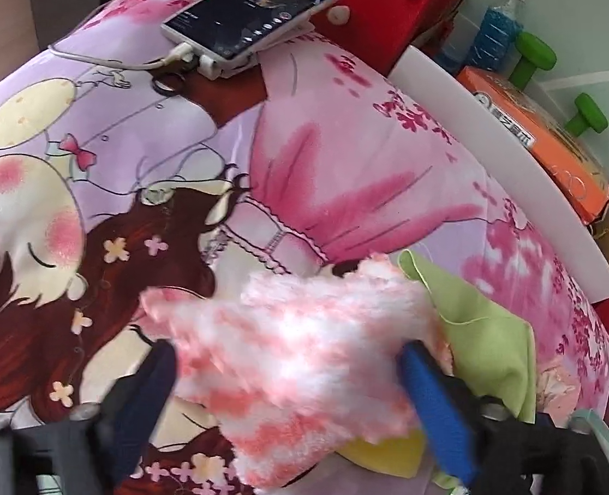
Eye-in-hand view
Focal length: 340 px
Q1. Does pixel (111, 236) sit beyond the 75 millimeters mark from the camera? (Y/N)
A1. Y

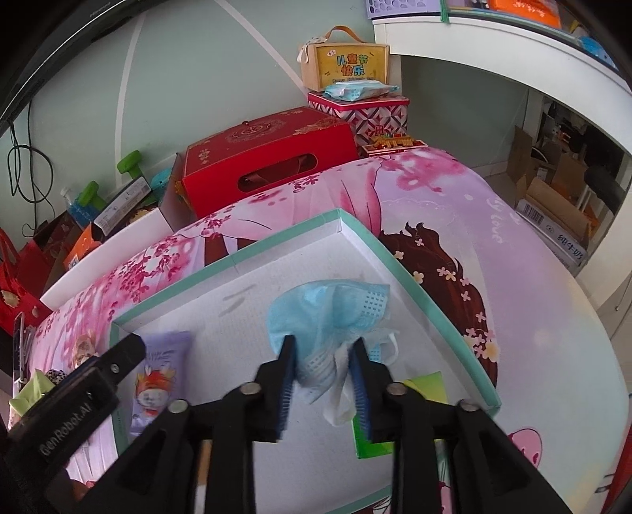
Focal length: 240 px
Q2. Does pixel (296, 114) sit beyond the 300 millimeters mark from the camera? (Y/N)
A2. Y

